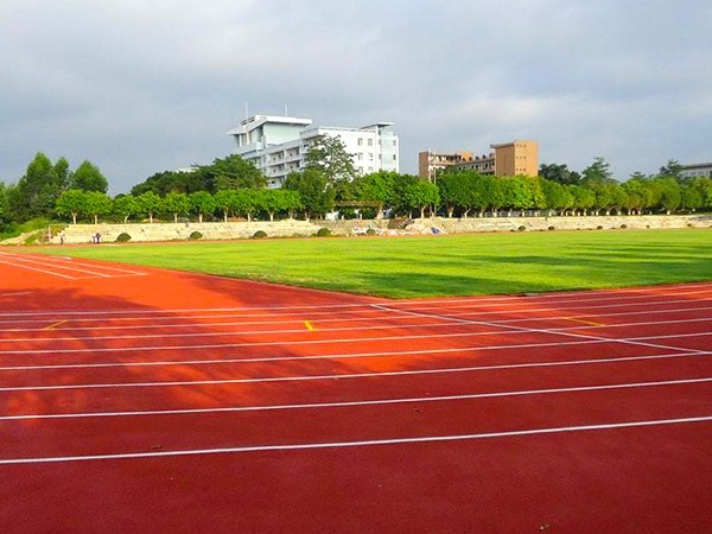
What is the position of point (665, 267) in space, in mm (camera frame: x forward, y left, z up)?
(20547, -9730, -19)

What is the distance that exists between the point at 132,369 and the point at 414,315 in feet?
18.3

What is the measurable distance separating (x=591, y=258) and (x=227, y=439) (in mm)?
22853

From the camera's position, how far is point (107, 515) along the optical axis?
4.08 m

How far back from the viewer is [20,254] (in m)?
37.1

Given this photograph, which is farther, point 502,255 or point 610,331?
point 502,255

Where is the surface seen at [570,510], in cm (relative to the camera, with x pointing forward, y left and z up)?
(405, -133, -151)

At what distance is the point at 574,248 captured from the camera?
110 ft

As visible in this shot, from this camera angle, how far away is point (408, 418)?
5.88m

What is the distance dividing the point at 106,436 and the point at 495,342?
18.1 feet

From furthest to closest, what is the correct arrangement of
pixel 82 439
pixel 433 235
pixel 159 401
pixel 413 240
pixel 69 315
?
pixel 433 235 → pixel 413 240 → pixel 69 315 → pixel 159 401 → pixel 82 439

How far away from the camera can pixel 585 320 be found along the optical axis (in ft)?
35.8

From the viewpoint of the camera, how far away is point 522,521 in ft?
12.8

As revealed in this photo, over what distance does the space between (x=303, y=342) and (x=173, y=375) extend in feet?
7.68

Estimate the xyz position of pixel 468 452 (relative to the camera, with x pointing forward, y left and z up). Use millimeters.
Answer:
(5016, -862, -1427)

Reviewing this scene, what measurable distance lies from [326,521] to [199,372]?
4207mm

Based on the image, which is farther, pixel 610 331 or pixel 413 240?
pixel 413 240

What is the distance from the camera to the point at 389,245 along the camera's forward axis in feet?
141

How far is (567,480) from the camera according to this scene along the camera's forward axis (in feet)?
14.8

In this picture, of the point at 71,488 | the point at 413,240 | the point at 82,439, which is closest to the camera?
the point at 71,488

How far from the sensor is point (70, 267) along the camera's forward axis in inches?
1009

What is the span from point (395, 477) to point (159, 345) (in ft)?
18.9

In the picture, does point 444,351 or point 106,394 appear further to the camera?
point 444,351
